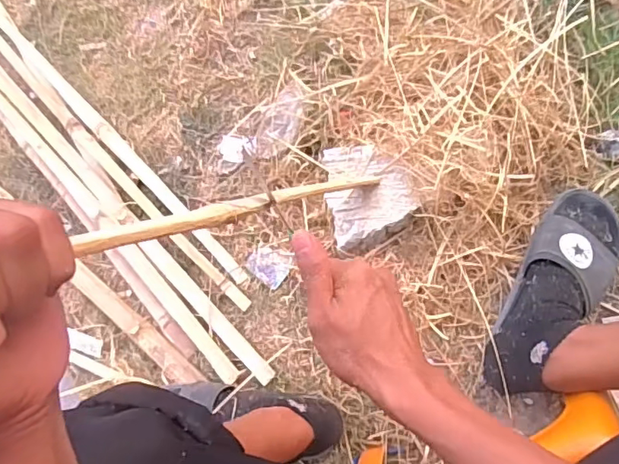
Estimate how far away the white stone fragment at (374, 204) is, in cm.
65.4
